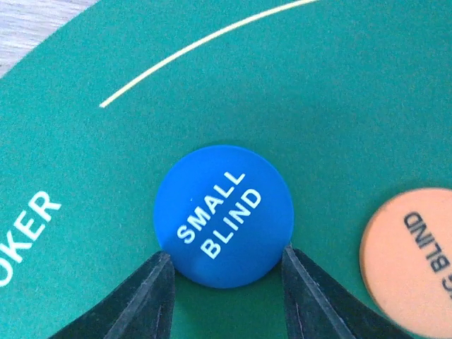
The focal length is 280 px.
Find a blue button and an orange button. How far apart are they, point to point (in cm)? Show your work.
Blue button: at (223, 206), depth ≈ 9.0 cm
Orange button: at (405, 253), depth ≈ 9.1 cm
Gap in the image plane ≈ 6.3 cm
Depth gap = 9.1 - 9.0 = 0.1 cm
Straight-line distance = √(gap in the image plane² + depth gap²) = √(6.3² + 0.1²) = 6.3 cm
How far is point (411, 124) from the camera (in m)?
0.099
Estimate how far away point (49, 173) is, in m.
0.102
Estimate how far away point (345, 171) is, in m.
0.098
